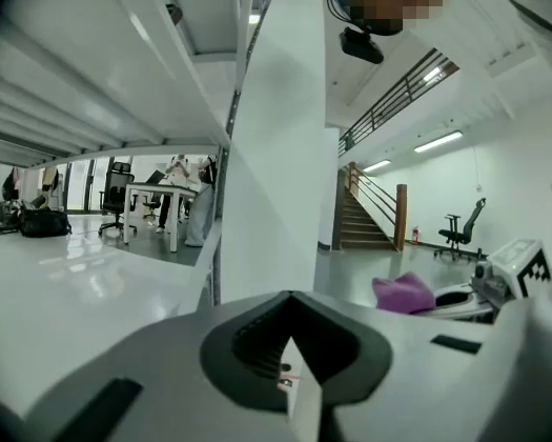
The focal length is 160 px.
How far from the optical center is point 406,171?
327.9 centimetres

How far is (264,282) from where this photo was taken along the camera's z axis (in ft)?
1.097

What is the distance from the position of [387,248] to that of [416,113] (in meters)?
2.617

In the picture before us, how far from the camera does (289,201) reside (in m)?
0.323

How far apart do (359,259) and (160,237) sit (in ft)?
9.288

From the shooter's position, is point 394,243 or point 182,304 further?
point 394,243

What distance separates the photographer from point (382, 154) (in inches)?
140.79

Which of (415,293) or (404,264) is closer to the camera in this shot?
(415,293)

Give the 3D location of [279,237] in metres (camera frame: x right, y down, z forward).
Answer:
(0.006, 0.034, 0.328)

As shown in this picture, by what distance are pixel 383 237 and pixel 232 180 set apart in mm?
3263

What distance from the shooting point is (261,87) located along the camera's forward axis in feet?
1.016

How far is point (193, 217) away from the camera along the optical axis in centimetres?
195.7

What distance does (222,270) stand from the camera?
334 mm

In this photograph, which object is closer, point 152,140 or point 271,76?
point 271,76

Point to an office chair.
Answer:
[463, 235]

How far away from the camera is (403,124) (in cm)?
221.5

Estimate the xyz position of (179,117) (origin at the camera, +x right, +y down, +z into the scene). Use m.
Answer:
(-0.224, -0.230, 0.293)

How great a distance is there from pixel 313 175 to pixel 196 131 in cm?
32.2
